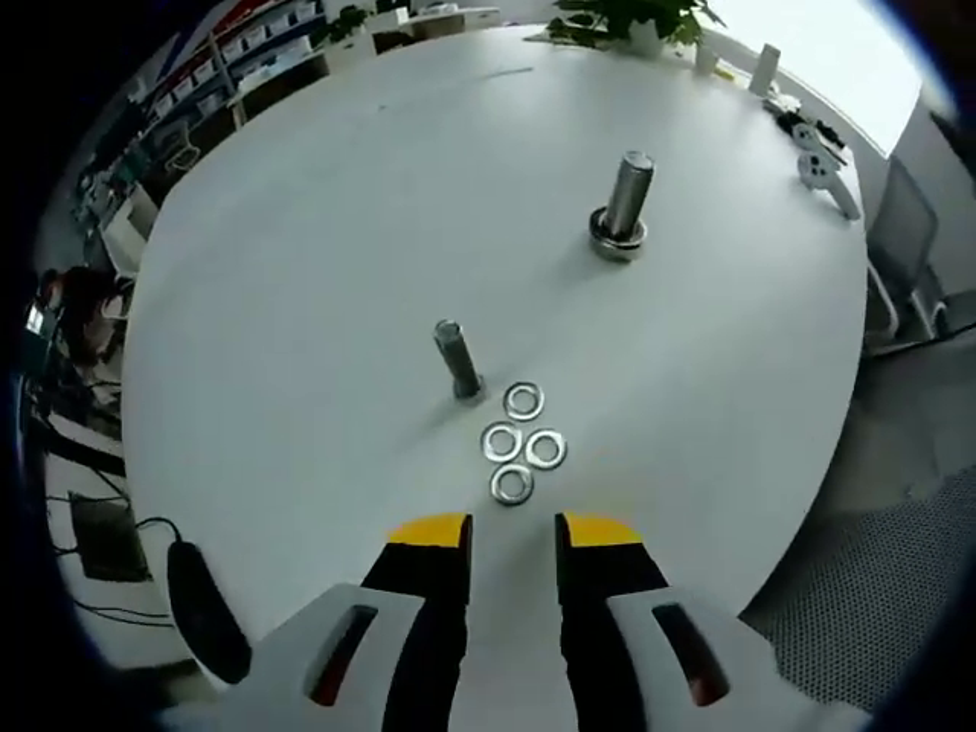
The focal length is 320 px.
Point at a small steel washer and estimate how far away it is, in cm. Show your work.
Position in the image: (537, 435)
Edge pixels: (525, 449), (566, 449)
Span in the image = 566 - 525 = 41 px
Physical span ≈ 1.9 cm
Distance from the camera = focal length * physical span / span in the image = 320 * 1.9 / 41 = 14.8 cm
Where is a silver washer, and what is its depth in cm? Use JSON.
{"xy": [507, 499], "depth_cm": 13.5}
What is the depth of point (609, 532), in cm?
8.7
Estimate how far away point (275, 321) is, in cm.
17.3
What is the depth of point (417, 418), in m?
0.15
